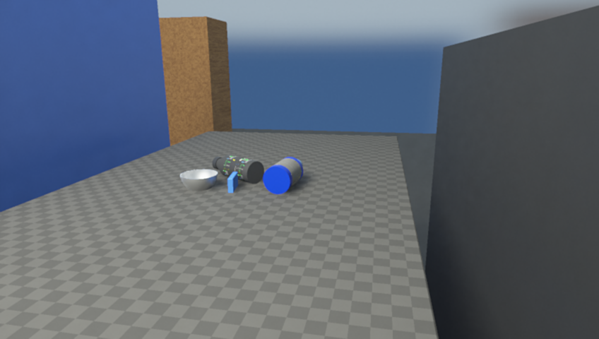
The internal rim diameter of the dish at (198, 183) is 7.3 centimeters.
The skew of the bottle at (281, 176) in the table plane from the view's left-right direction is 72°.
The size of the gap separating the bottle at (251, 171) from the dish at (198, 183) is 3.3 centimeters.
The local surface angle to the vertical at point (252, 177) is 1°.
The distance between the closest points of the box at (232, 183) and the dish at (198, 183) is 2.9 centimeters.
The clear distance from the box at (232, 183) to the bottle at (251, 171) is 0.7 centimeters.
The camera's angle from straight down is 75°.
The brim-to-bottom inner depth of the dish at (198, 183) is 2.3 centimeters.
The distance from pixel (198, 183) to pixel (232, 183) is 6.8 centimeters.
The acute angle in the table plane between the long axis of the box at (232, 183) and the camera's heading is 2°.
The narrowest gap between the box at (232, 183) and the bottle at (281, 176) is 6.1 centimeters.
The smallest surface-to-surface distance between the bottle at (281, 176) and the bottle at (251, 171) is 3.0 centimeters.
